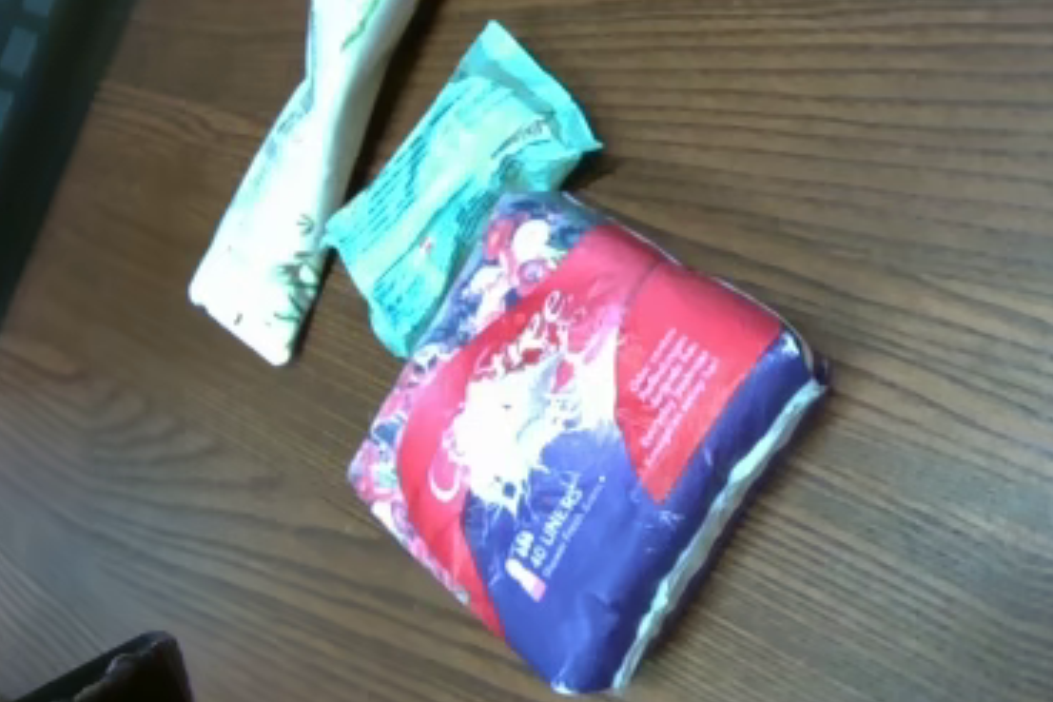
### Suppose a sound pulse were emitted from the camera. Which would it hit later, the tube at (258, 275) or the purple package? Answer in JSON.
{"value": "the tube"}

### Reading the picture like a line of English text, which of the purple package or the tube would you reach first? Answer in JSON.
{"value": "the tube"}

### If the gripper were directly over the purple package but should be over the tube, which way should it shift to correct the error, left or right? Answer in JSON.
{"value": "left"}

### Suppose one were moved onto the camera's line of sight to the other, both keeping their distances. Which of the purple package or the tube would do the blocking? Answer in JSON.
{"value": "the purple package"}

